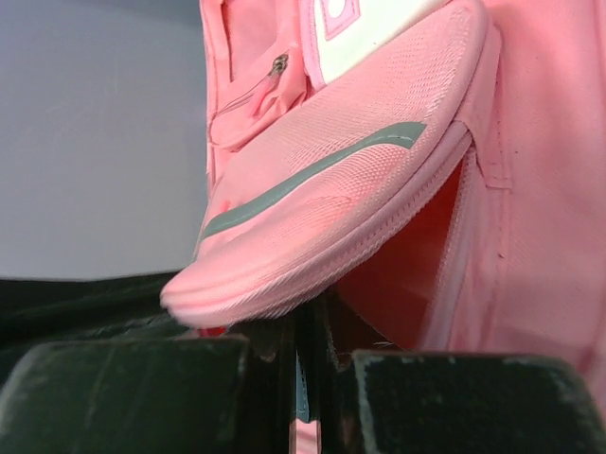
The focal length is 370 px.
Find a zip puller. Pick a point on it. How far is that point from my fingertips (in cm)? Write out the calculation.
Where the fingertips would meet: at (307, 277), depth ≈ 14.9 cm
Zip puller: at (268, 84), depth ≈ 26.6 cm
Ahead = object depth - fingertip depth = 26.6 - 14.9 = 11.7 cm
Right of the fingertips ≈ -2.9 cm
Down from the fingertips ≈ -12.4 cm
Distance = √(ahead² + right² + down²) = √(11.7² + (-2.9)² + (-12.4)²) = 17.3 cm
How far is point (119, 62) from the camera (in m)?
0.498
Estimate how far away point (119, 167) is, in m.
0.518
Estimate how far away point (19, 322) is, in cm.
12.4
